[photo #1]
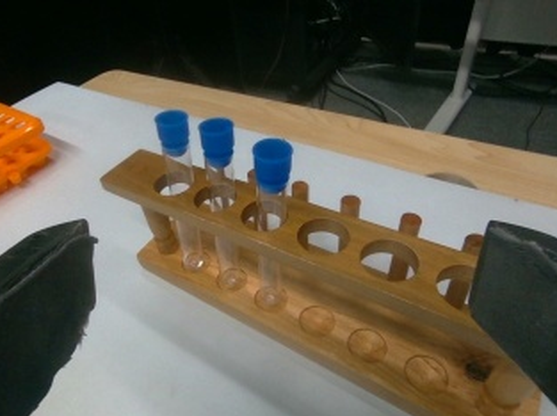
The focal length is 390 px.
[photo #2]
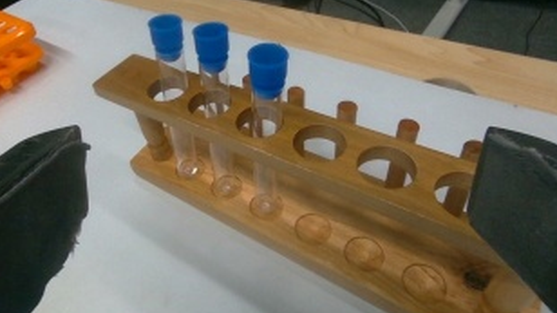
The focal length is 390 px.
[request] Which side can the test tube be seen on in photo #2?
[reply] Left
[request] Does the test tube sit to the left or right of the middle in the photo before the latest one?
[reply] Left
